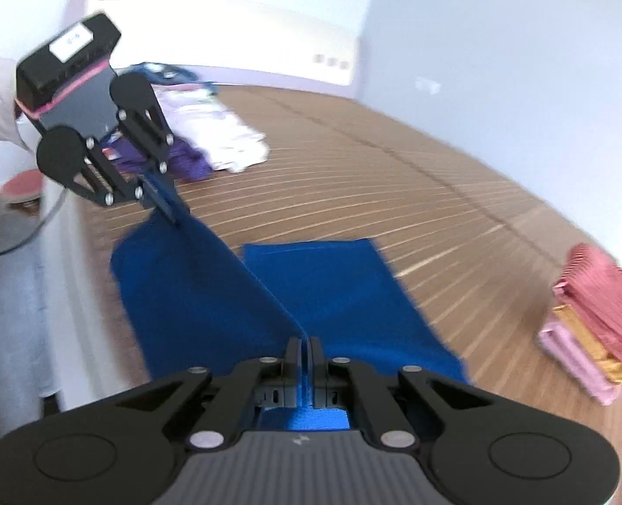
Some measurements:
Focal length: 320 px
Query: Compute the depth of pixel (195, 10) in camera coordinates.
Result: about 4.0 ft
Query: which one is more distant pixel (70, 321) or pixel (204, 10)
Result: pixel (204, 10)
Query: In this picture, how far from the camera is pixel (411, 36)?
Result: about 5.6 ft
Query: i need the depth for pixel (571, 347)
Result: about 1.1 ft
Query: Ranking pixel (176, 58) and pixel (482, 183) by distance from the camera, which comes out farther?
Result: pixel (176, 58)
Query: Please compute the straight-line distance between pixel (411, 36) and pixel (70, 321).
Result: about 7.5 ft
